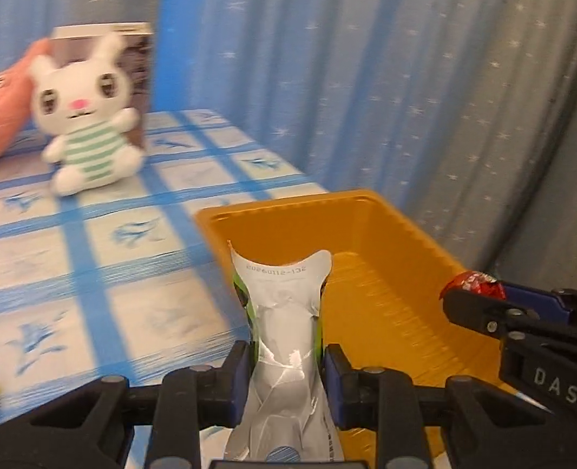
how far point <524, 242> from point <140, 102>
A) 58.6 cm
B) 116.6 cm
B)
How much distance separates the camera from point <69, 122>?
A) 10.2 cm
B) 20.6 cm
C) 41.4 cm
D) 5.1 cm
C)
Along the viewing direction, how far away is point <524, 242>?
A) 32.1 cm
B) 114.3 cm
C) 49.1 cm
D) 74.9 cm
B)
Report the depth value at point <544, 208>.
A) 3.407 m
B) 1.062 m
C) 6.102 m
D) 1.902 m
B)
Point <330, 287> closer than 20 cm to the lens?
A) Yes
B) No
B)
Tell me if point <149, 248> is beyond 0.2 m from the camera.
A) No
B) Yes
B)
